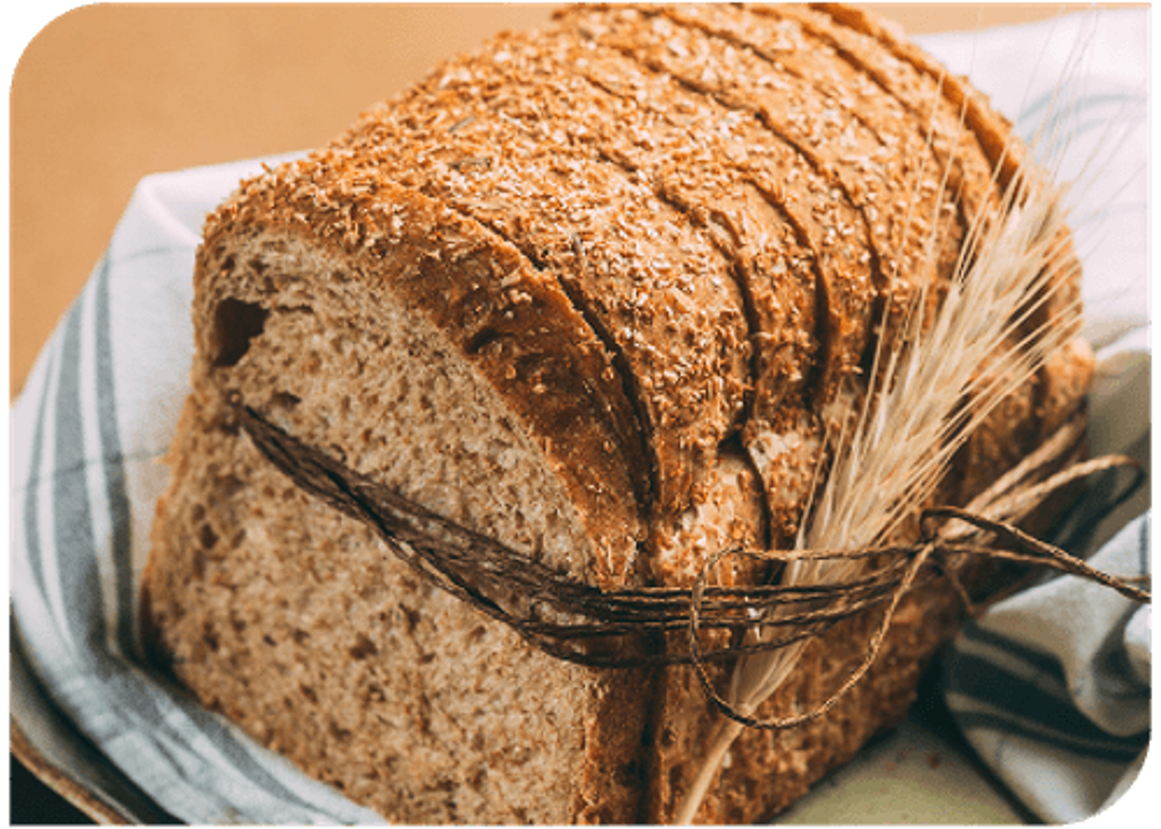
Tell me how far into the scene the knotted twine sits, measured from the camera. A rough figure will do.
Looking through the camera, the knotted twine is about 23cm away.

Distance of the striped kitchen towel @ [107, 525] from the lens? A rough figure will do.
Relative to the camera, the striped kitchen towel @ [107, 525] sits at a depth of 31cm.

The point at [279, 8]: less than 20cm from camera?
No

